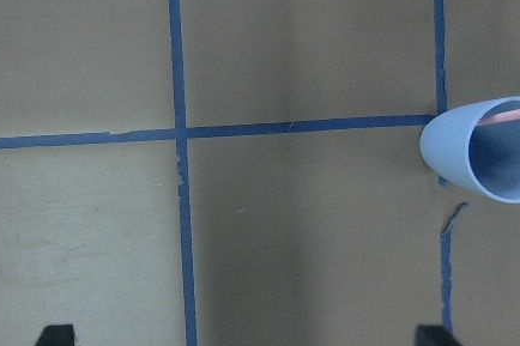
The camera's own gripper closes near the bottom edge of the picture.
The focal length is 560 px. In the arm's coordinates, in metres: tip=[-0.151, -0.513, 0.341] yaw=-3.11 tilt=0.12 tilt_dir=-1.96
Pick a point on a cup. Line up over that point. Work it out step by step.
Cup: pixel (509, 162)
Going straight down, the gripper lands at: (196, 201)
Error right in the image ≈ 0.261 m
Error up in the image ≈ 0.032 m
Image right, in the arm's axes = (cos(yaw), sin(yaw)) = (cos(-3.11), sin(-3.11)) = (-1.000, -0.032)
Image up, in the arm's axes = (-sin(yaw), cos(yaw)) = (0.032, -1.000)
Move = error right × image right + error up × image up = 0.261 × (-1.000, -0.032) + 0.032 × (0.032, -1.000) = (-0.260, -0.040) m
Goal = tip + move = (-0.151, -0.513) + (-0.260, -0.040) = (-0.411, -0.553) m
Length of the move = √((-0.260)² + (-0.040)²) = 0.263 m
Lined up before moving (within 0.02 m)? 0.263 ≥ 0.02, so no
